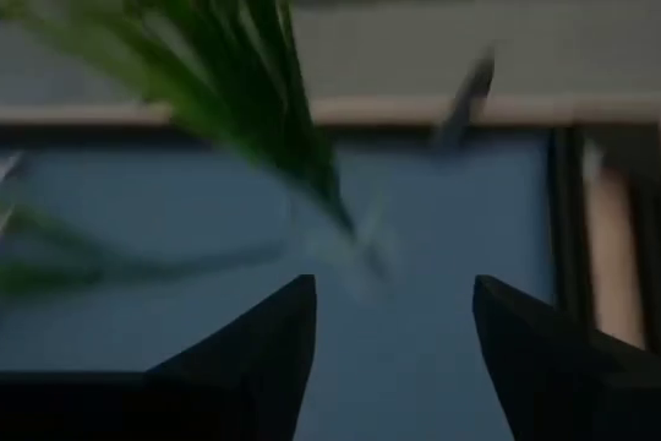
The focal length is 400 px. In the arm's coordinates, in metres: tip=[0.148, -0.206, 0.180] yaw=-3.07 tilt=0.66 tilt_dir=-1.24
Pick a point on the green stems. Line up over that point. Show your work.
Green stems: at (249, 86)
Going straight down, the gripper lands at: (426, 317)
Error right in the image: about -0.045 m
Error up in the image: about 0.063 m
Image right, in the arm's axes = (cos(yaw), sin(yaw)) = (cos(-3.07), sin(-3.07)) = (-0.997, -0.072)
Image up, in the arm's axes = (-sin(yaw), cos(yaw)) = (0.072, -0.997)
Move = error right * image right + error up * image up = -0.045 * (-0.997, -0.072) + 0.063 * (0.072, -0.997) = (0.049, -0.060) m
Goal = tip + move = (0.148, -0.206) + (0.049, -0.060) = (0.197, -0.266) m
Distance to move = sqrt(0.049^2 + (-0.060)^2) = 0.077 m
Lined up to begin with (within 0.02 m)? 0.077 >= 0.02, so no
